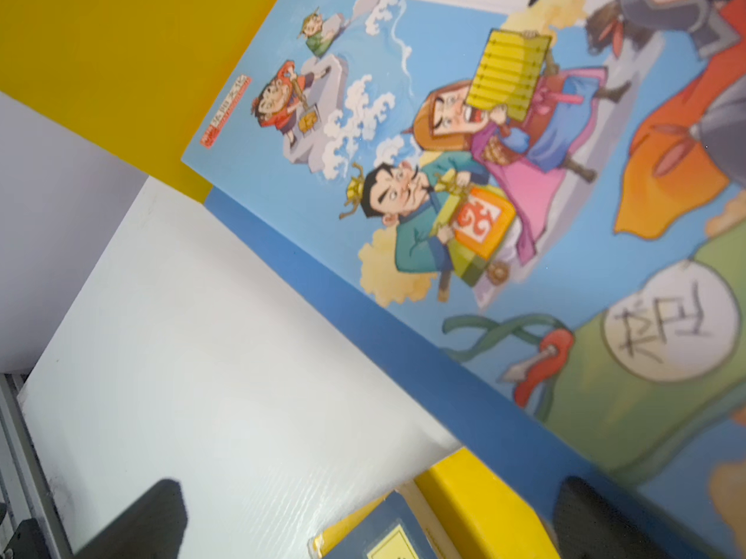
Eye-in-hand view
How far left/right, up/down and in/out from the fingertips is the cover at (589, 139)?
The fingertips need to go 5.4 cm to the right, 7.3 cm up and 3.8 cm forward.
